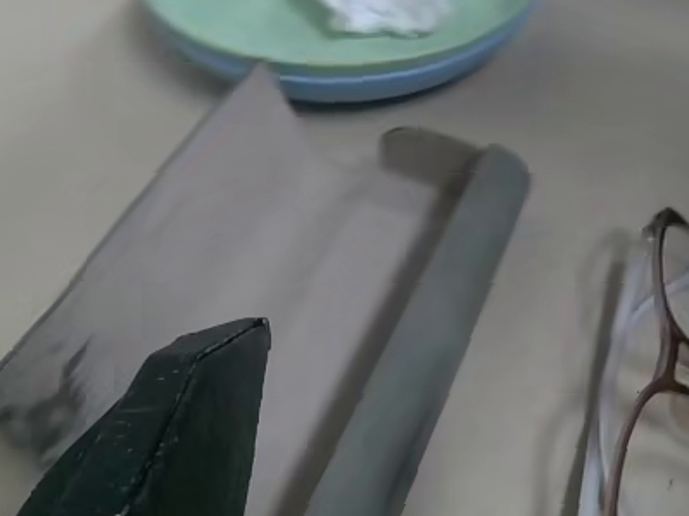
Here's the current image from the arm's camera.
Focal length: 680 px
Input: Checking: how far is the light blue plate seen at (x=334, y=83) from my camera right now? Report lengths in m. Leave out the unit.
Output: 0.261
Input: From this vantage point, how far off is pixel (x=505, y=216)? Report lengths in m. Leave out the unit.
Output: 0.216
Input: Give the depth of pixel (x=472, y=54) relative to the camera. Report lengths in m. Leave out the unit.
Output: 0.274
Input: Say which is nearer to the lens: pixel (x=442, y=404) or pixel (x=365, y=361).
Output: pixel (x=442, y=404)
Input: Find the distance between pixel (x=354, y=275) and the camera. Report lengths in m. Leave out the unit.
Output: 0.230
